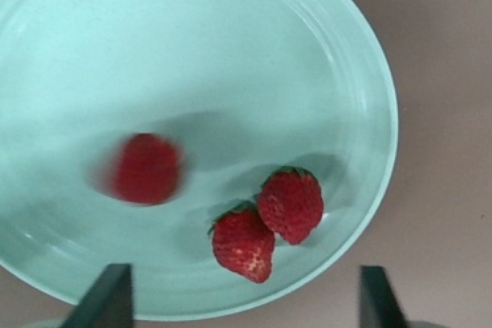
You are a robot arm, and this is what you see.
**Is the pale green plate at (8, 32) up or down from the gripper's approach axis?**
up

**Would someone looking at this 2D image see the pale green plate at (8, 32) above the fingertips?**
yes

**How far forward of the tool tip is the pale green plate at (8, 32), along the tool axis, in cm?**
5

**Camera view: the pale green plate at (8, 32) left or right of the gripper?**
left

